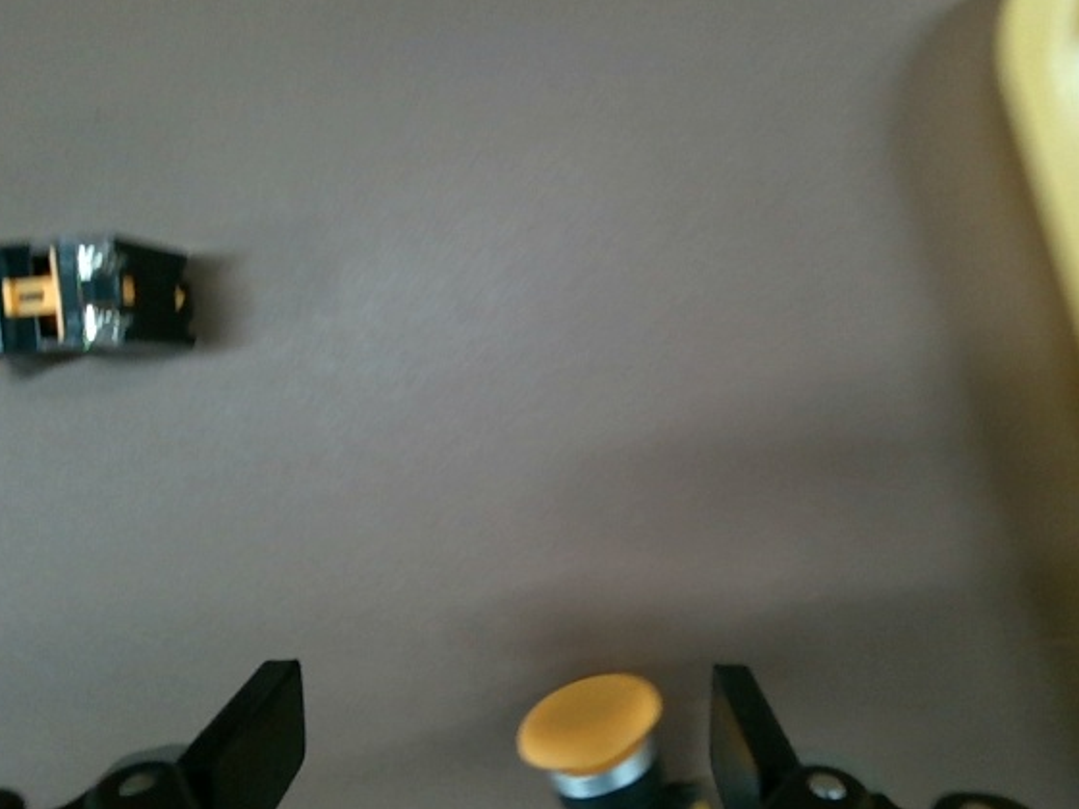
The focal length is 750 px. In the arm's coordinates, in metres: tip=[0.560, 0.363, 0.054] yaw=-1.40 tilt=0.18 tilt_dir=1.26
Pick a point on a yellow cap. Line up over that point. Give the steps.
Yellow cap: pixel (592, 723)
Going straight down, the gripper lands at: (556, 613)
Offset right in the picture ≈ 0.012 m
Offset up in the picture ≈ -0.023 m
Picture right, in the arm's axes = (cos(yaw), sin(yaw)) = (cos(-1.40), sin(-1.40)) = (0.170, -0.985)
Picture up, in the arm's axes = (-sin(yaw), cos(yaw)) = (0.985, 0.170)
Move = offset right × picture right + offset up × picture up = 0.012 × (0.170, -0.985) + (-0.023) × (0.985, 0.170) = (-0.021, -0.016) m
Goal = tip + move = (0.560, 0.363) + (-0.021, -0.016) = (0.539, 0.347) m
Length of the move = √((-0.021)² + (-0.016)²) = 0.026 m
Lined up before moving (within 0.02 m)? 0.026 ≥ 0.02, so no
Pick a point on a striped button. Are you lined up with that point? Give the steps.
Striped button: pixel (58, 299)
Going straight down, the gripper lands at: (556, 613)
Offset right in the picture ≈ -0.125 m
Offset up in the picture ≈ 0.092 m
Picture right, in the arm's axes = (cos(yaw), sin(yaw)) = (cos(-1.40), sin(-1.40)) = (0.170, -0.985)
Picture up, in the arm's axes = (-sin(yaw), cos(yaw)) = (0.985, 0.170)
Move = offset right × picture right + offset up × picture up = -0.125 × (0.170, -0.985) + 0.092 × (0.985, 0.170) = (0.069, 0.139) m
Goal = tip + move = (0.560, 0.363) + (0.069, 0.139) = (0.629, 0.502) m
Length of the move = √(0.069² + 0.139²) = 0.155 m
Lined up (within 0.02 m)? 0.155 ≥ 0.02, so no
